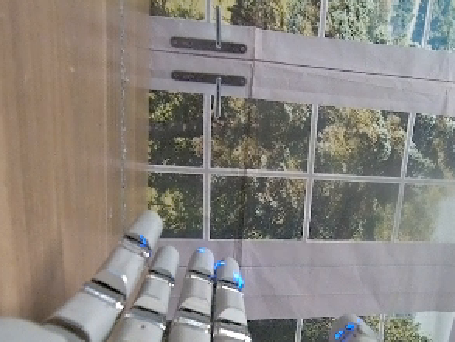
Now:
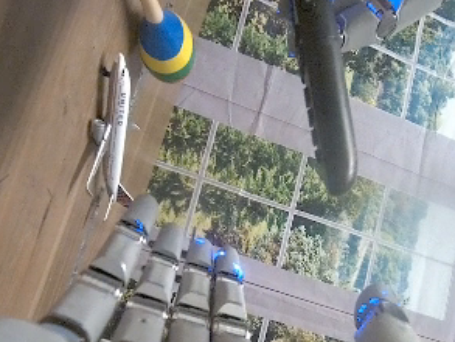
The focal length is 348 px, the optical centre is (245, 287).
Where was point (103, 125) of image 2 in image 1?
out of view
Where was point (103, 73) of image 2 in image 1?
out of view
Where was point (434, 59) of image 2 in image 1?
out of view
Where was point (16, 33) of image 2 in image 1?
out of view
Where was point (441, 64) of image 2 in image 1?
out of view
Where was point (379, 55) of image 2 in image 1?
out of view
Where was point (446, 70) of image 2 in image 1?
out of view
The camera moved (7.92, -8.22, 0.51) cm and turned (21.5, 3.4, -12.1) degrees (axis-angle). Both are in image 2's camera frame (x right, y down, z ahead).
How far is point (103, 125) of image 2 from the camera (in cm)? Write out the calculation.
In image 1: out of view, so can't triangulate
Depth by eye: about 29.6 cm
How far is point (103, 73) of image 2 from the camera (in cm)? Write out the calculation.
In image 1: out of view, so can't triangulate
Depth by eye: about 28.6 cm
